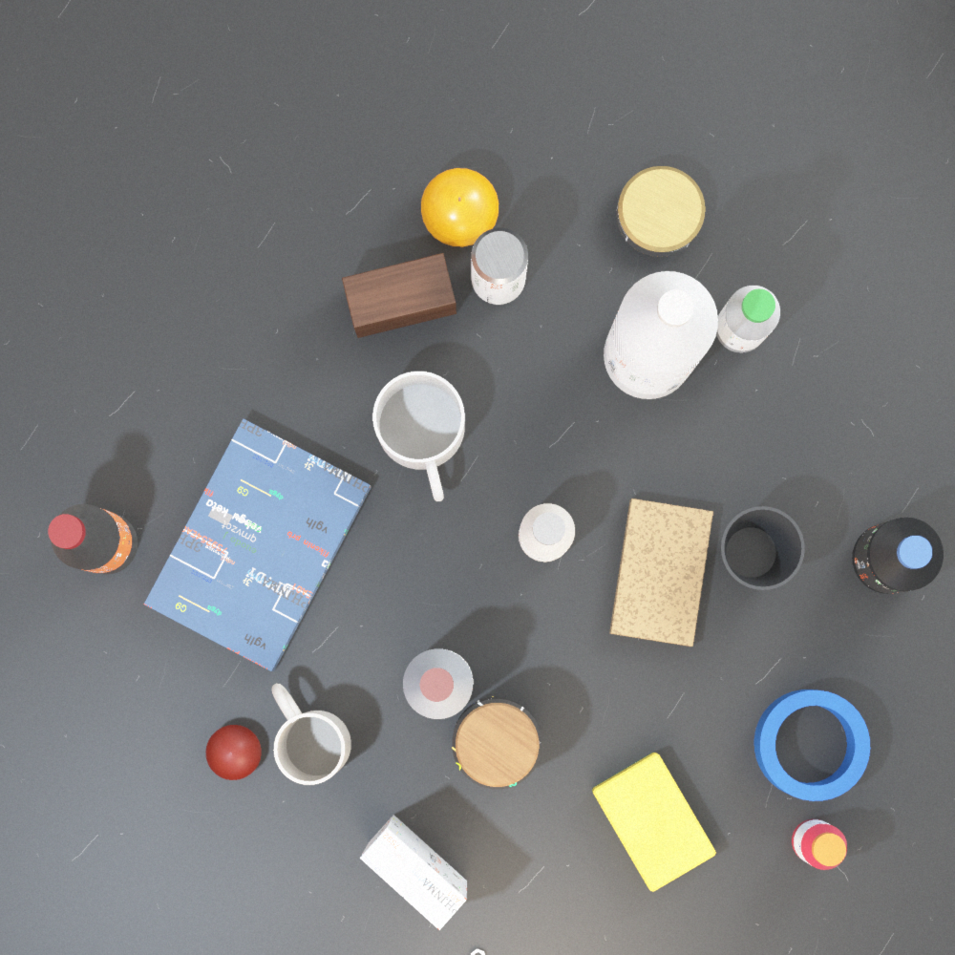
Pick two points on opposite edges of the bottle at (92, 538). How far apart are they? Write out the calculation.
True size ≈ 5.7 cm
Edges: (82, 569), (102, 509)
Apparent size = √((102 − 82)² + (569 − 509)²) = 63 px
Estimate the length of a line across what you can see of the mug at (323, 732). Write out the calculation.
True size ≈ 7.1 cm
Edges: (277, 734), (349, 732)
Apparent size = √((349 − 277)² + (734 − 732)²) = 72 px
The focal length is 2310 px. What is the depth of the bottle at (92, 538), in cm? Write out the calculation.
Distance = focal length × true size / apparent size = 2310 × 5.7 / 63 = 209.0 cm
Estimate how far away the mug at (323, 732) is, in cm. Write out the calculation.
Distance = focal length × true size / apparent size = 2310 × 7.1 / 72 = 227.8 cm
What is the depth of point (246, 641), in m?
2.22
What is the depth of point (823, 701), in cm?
219.4
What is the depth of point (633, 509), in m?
2.23
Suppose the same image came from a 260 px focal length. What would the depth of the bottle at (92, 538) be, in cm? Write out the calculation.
Distance = focal length × true size / apparent size = 260 × 5.7 / 63 = 23.5 cm
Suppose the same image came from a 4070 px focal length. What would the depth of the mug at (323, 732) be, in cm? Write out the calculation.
Distance = focal length × true size / apparent size = 4070 × 7.1 / 72 = 401.3 cm
